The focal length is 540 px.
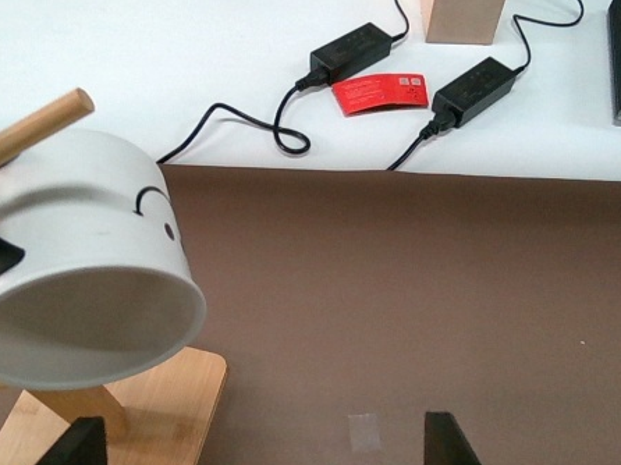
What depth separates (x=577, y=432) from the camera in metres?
0.446

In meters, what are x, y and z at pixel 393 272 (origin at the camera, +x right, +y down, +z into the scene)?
(0.081, 0.039, 0.530)

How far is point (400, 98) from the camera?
671 millimetres

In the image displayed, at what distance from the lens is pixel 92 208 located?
8.46 inches

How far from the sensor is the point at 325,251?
21.38 inches

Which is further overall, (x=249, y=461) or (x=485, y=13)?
(x=485, y=13)

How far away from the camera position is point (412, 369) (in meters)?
0.474

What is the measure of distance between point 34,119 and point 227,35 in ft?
2.032

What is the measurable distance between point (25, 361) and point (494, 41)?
72.5 cm

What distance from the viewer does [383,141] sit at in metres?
0.644

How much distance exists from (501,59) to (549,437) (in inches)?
19.73

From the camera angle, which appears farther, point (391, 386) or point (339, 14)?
point (339, 14)

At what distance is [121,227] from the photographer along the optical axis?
0.705 ft

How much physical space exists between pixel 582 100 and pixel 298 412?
0.535m

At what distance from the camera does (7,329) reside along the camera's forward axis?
0.228 meters

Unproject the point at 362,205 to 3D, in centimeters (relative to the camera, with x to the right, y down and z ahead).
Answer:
(5.5, -2.9, 57.7)

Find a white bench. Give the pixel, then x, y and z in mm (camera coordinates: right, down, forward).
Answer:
(199, 22), at (-161, -304, 773)

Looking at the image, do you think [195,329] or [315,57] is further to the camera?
[315,57]

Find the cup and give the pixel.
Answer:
(75, 280)
